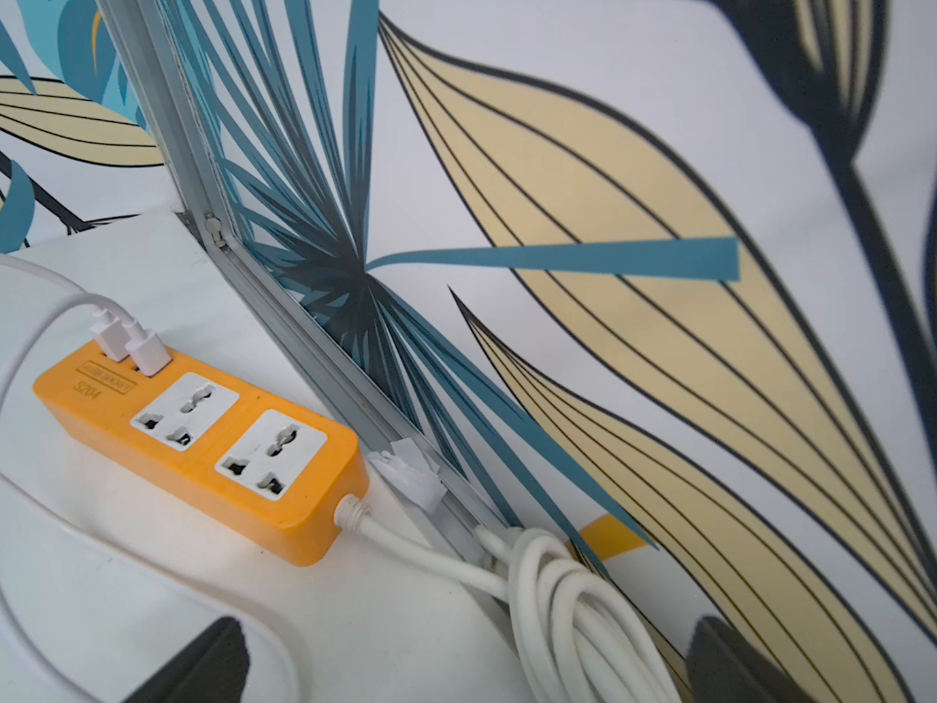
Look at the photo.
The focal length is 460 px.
Give me the fingertip distance to the orange power strip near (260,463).
Options: 25.8 cm | 51.5 cm | 12.9 cm | 102.8 cm
=> 12.9 cm
